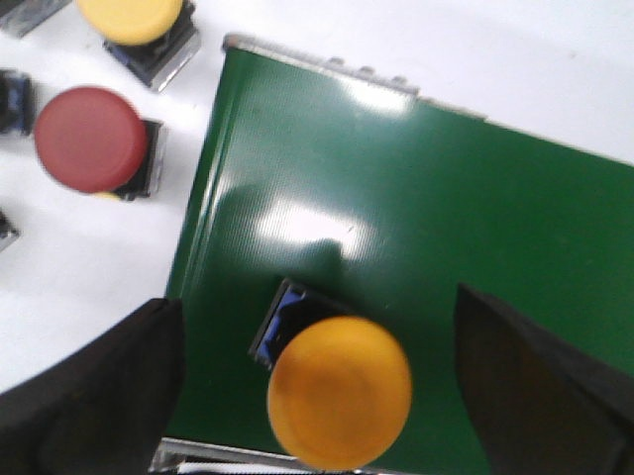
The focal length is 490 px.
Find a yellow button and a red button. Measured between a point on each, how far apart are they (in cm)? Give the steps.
Yellow button: pixel (129, 22), depth: about 18.1 cm
Red button: pixel (91, 141), depth: about 17.9 cm
Difference across the image: about 4.6 cm
Depth difference = 18.1 - 17.9 = 0.2 cm
Straight-line distance = sqrt(difference across the image^2 + depth difference^2) = sqrt(4.6^2 + 0.2^2) = 4.6 cm
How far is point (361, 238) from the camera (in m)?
0.203
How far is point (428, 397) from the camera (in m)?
0.210
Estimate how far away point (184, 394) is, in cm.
19.2
